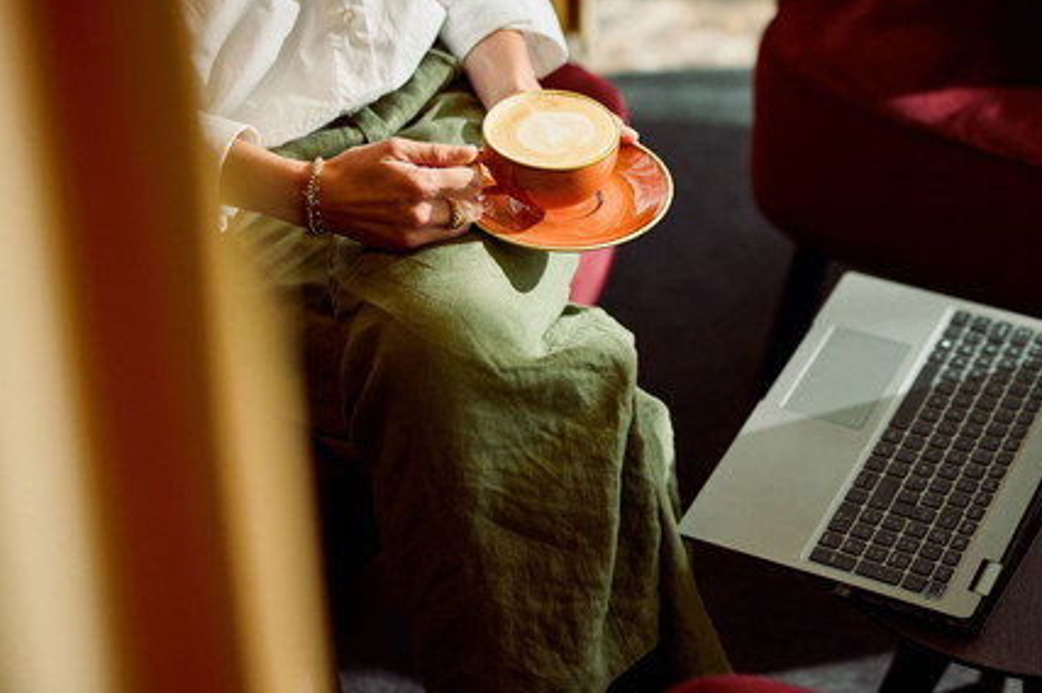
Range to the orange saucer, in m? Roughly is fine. about 1.4 metres
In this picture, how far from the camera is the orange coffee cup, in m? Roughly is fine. about 1.4 metres
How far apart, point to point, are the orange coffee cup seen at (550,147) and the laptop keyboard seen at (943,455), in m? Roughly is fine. about 0.3 metres
